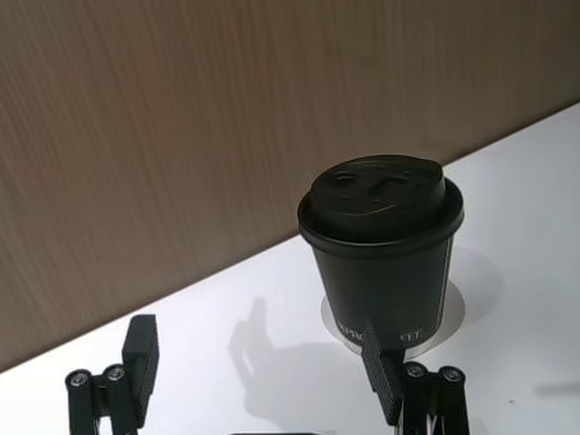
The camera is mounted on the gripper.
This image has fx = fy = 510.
Compared with the cup @ (380,250), the point at (264,79) is farther from the lens by 13 cm.
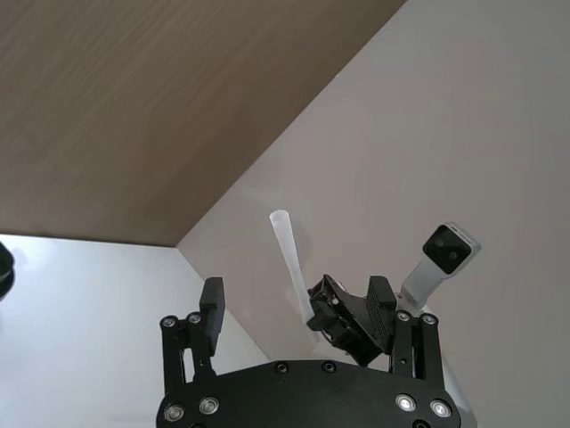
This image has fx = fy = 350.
Compared with the point at (84,41), the point at (545,107) is farther from the lens by 31 cm.
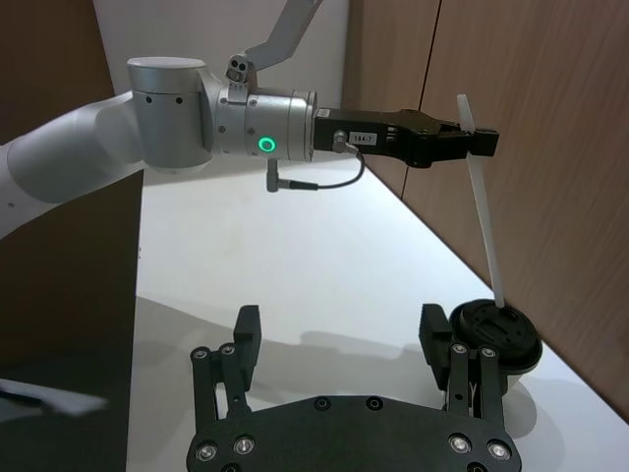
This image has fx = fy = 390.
Compared with the cup @ (494,333), the point at (299,163) is farther from the lens by 54 cm.
